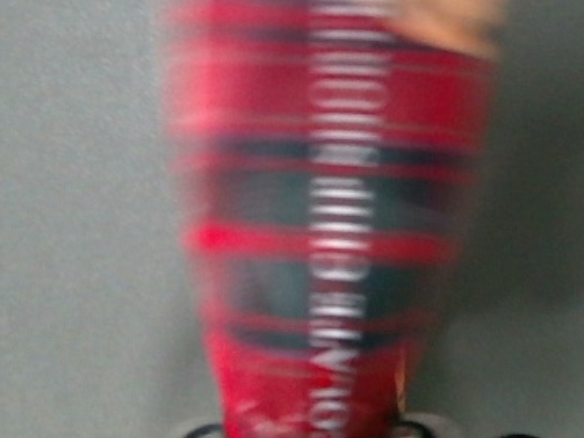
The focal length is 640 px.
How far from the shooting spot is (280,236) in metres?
0.12

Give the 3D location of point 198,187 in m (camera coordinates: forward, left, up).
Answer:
(0.156, 0.022, 0.008)

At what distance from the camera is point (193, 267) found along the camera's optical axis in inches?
6.75

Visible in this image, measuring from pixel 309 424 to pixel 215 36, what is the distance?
0.253 ft

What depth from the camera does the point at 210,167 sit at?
146 mm

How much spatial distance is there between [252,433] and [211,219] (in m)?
0.05

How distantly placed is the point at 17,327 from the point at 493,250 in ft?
0.43

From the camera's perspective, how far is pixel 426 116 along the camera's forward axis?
0.13 meters

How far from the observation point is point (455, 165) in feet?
0.49

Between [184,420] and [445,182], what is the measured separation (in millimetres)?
102

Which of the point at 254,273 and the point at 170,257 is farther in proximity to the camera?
the point at 170,257

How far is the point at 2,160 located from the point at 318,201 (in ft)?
0.30

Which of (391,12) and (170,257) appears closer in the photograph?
(391,12)

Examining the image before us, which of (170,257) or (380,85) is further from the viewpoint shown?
(170,257)

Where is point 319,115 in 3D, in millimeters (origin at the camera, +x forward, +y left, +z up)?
(122, -6, 20)

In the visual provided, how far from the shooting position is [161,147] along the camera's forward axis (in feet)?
0.54

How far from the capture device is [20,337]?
0.604 feet

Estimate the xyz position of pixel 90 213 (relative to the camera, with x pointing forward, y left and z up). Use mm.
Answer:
(171, 52, 2)

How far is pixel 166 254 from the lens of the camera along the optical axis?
0.17 metres

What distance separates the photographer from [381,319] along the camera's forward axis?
4.75 inches
